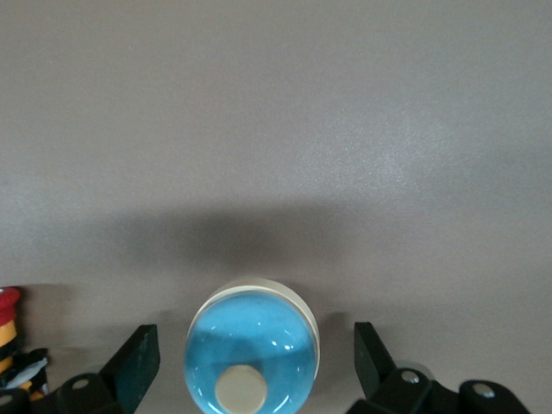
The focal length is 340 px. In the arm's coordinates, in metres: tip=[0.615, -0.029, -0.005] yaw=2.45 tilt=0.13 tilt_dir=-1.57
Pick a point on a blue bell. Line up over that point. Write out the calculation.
Blue bell: at (254, 352)
Going straight down, the gripper lands at: (255, 329)
Gap right in the picture ~ 0.004 m
Gap up in the picture ~ 0.003 m
Picture right, in the arm's axes = (cos(yaw), sin(yaw)) = (cos(2.45), sin(2.45)) = (-0.770, 0.638)
Picture up, in the arm's axes = (-sin(yaw), cos(yaw)) = (-0.638, -0.770)
Move = gap right * picture right + gap up * picture up = 0.004 * (-0.770, 0.638) + 0.003 * (-0.638, -0.770) = (-0.005, 0.000) m
Goal = tip + move = (0.615, -0.029) + (-0.005, 0.000) = (0.610, -0.029) m
Distance to move = sqrt((-0.005)**2 + 0.000**2) = 0.005 m
Lined up already (within 0.02 m)? 0.005 < 0.02, so yes
